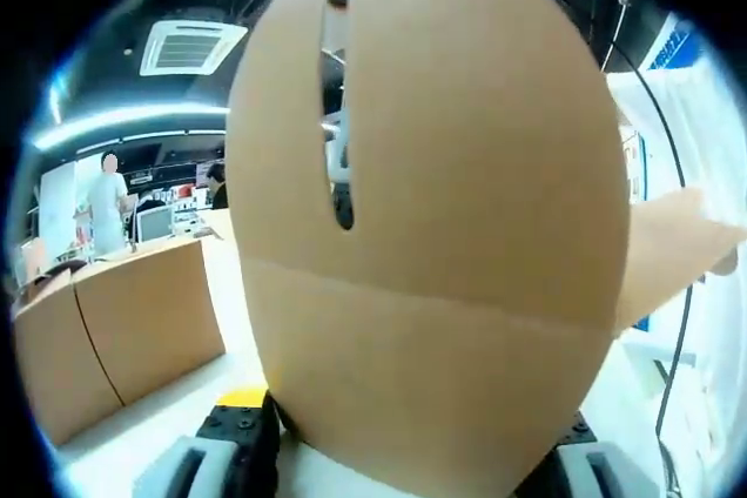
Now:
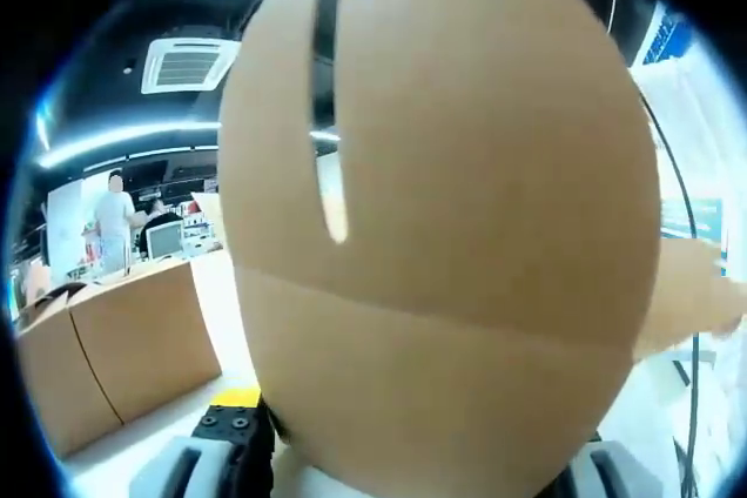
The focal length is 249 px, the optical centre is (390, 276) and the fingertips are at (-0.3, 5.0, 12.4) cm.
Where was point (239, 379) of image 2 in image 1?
[242, 355]
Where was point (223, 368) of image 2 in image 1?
[227, 346]
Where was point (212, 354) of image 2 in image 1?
[216, 332]
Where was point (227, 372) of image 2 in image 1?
[231, 350]
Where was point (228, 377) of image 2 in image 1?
[231, 354]
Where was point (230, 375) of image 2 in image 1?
[234, 351]
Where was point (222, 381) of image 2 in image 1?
[226, 359]
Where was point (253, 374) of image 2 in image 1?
[258, 363]
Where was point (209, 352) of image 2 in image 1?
[214, 330]
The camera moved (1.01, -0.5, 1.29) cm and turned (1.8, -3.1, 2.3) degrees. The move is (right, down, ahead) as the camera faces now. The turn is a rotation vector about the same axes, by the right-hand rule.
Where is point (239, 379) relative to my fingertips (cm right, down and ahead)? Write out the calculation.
In image 1: (242, 355)
Lens distortion: too large to triangulate
Depth ≈ 13.5 cm
Right of the camera ≈ -10.3 cm
Down from the camera ≈ 7.0 cm
Offset = (right, down, depth) - fingertips = (-10.3, 7.0, 13.5) - (-0.3, 5.0, 12.4) = (-10.0, 2.0, 1.1) cm
If I closed now, would that point be between the fingertips? no
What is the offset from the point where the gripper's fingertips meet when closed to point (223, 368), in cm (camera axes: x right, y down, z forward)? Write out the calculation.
In image 1: (227, 346)
Lens distortion: too large to triangulate
Depth ≈ 14.4 cm
Right of the camera ≈ -12.3 cm
Down from the camera ≈ 6.8 cm
Offset = (right, down, depth) - fingertips = (-12.3, 6.8, 14.4) - (-0.3, 5.0, 12.4) = (-12.0, 1.8, 2.0) cm
If I closed now, would that point be between the fingertips? no
